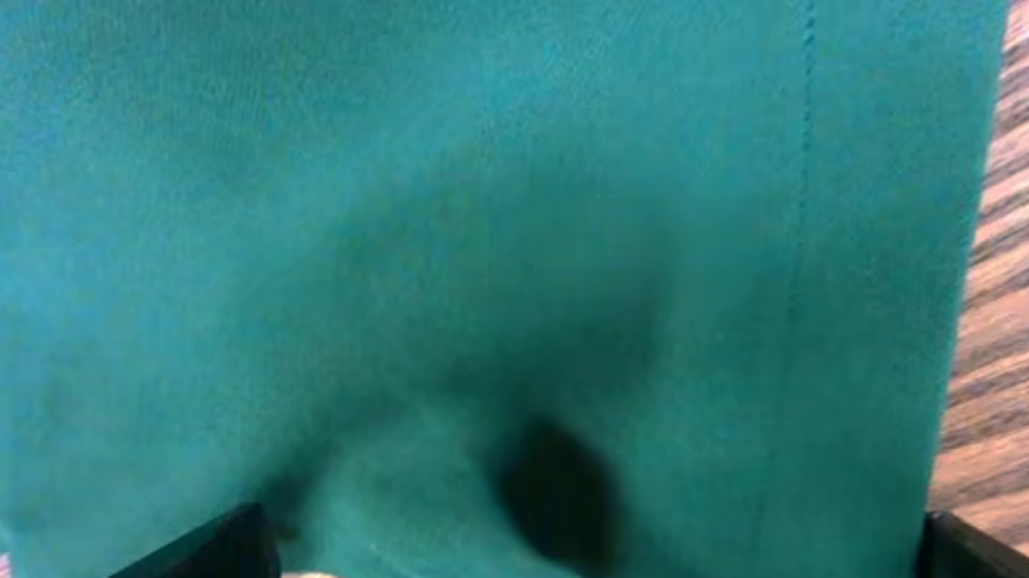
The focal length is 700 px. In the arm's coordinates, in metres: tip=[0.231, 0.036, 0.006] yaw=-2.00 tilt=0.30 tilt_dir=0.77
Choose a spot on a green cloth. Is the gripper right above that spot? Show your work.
Green cloth: at (450, 200)
Where the gripper would land: (630, 479)
Gap right in the image ≈ -0.028 m
Gap up in the image ≈ 0.042 m
Image right, in the arm's axes = (cos(yaw), sin(yaw)) = (cos(-2.00), sin(-2.00)) = (-0.416, -0.909)
Image up, in the arm's axes = (-sin(yaw), cos(yaw)) = (0.909, -0.416)
Move = gap right · image right + gap up · image up = -0.028 · (-0.416, -0.909) + 0.042 · (0.909, -0.416) = (0.050, 0.008) m
New position = tip + move = (0.231, 0.036) + (0.050, 0.008) = (0.281, 0.044) m
Length of the move = √(0.050² + 0.008²) = 0.051 m
Lined up (within 0.02 m)? 0.051 ≥ 0.02, so no
